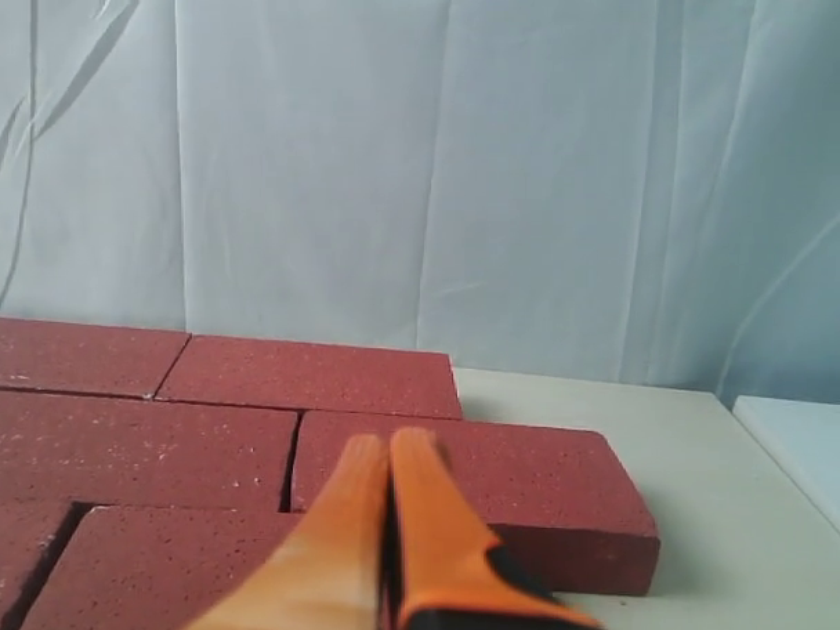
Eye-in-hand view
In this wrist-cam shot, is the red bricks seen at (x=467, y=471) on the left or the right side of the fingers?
right
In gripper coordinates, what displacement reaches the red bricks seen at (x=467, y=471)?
5.1 cm to the right; 19.3 cm down; 28.5 cm forward
